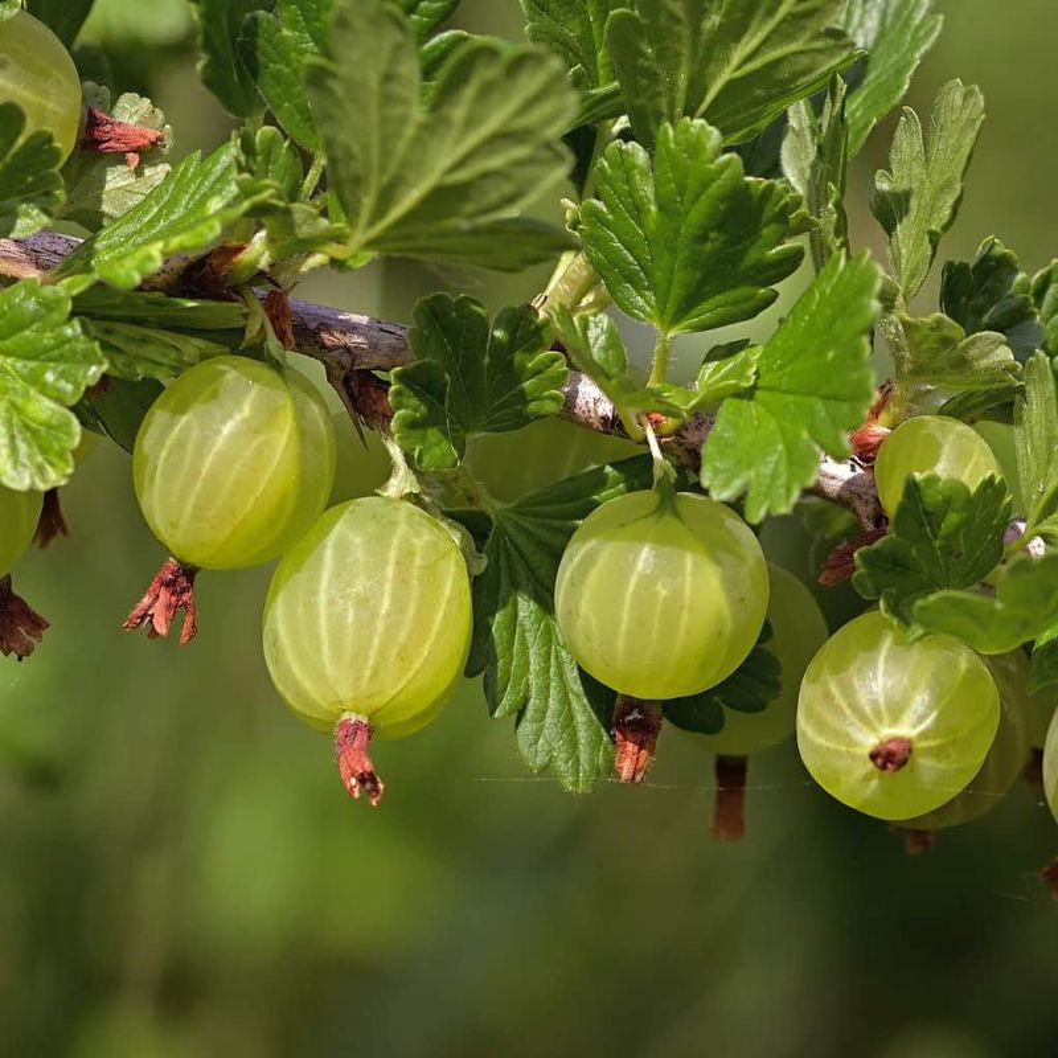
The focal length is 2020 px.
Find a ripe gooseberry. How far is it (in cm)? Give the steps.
Location: (369, 628)
Opposite edges: (348, 790), (385, 499)
Size in pixels = √((385 − 348)² + (790 − 499)²) = 293 px
True size ≈ 2.4 cm
Distance = focal length × true size / size in pixels = 2020 × 2.4 / 293 = 16.5 cm
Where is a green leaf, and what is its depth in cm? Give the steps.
Location: (536, 634)
Opposite edges: (538, 771), (546, 488)
Size in pixels = √((546 − 538)² + (771 − 488)²) = 283 px
True size ≈ 2.5 cm
Distance = focal length × true size / size in pixels = 2020 × 2.5 / 283 = 17.8 cm
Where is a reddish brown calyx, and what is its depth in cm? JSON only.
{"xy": [357, 759], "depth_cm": 16.1}
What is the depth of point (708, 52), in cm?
16.5
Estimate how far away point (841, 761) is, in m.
0.167
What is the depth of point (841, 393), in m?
0.151
